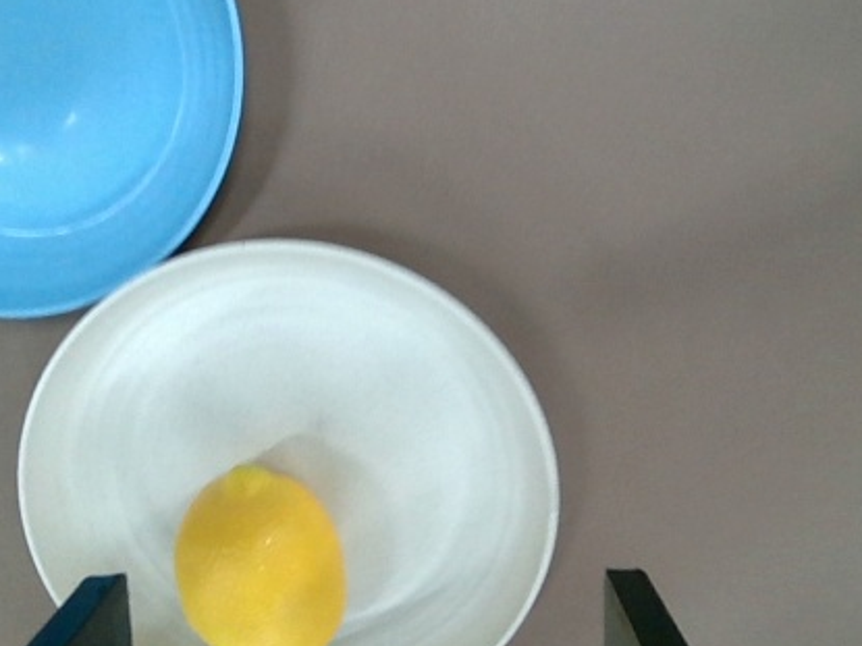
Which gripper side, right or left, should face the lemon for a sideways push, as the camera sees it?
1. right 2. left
2.
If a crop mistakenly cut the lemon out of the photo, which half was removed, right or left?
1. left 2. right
1.
